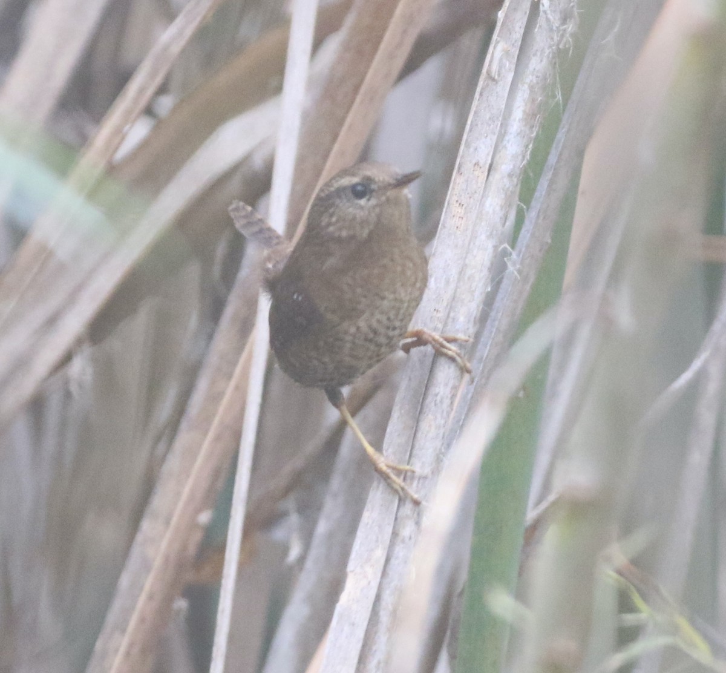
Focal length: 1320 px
<question>If I'm looking through this camera, how far away is the small brown bird?</question>
<answer>336 millimetres</answer>
<question>How much depth separates the surface at (612,488) from the surface at (487,111)?</question>
<answer>48 millimetres</answer>
<question>Is the surface at (391,535) more remote from the camera than the surface at (57,503)? Yes or no?</question>
<answer>no</answer>
<question>How far from the surface at (57,503) is the small brown bird near (348,288)?</question>
<answer>126 millimetres</answer>
<question>Tell me how far it is between the surface at (612,488) and the surface at (391,535).</question>
<answer>50 millimetres</answer>
